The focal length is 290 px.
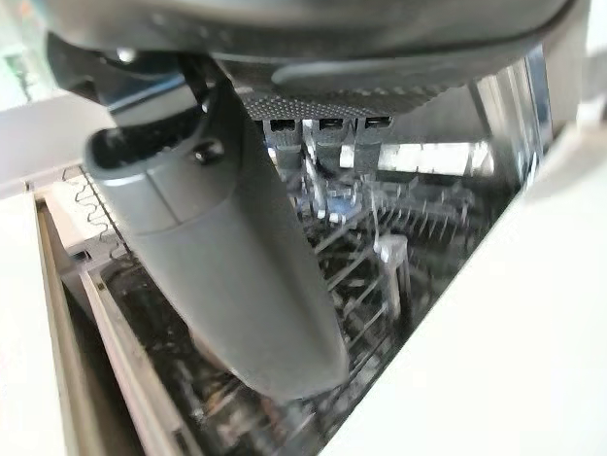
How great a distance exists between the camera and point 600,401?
17.0 cm

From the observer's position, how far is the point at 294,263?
68 millimetres

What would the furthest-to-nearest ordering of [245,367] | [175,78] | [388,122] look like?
[388,122] > [245,367] > [175,78]

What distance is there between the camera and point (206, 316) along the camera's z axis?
0.064m

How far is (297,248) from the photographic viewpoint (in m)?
0.070

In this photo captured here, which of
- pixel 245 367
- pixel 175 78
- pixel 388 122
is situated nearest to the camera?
pixel 175 78

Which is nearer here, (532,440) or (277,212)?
(277,212)

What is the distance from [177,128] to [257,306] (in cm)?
3.9

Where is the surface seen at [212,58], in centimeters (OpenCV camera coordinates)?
(-1.6, -2.9, 5.2)

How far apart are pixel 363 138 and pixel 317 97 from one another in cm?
7.1

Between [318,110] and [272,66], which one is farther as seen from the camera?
[318,110]

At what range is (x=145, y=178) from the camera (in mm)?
48

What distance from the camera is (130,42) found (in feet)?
0.147

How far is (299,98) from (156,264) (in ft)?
0.174

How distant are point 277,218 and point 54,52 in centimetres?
4.5

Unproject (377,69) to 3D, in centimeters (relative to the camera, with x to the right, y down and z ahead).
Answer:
(1.4, -3.0, 5.7)

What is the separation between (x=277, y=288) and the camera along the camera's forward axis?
0.064m

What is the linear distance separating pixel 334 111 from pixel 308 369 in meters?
0.076

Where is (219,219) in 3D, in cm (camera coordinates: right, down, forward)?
(-1.5, -0.2, 5.3)

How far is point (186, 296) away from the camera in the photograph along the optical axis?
0.200ft

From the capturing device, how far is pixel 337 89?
2.46 inches

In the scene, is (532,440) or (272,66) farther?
(532,440)
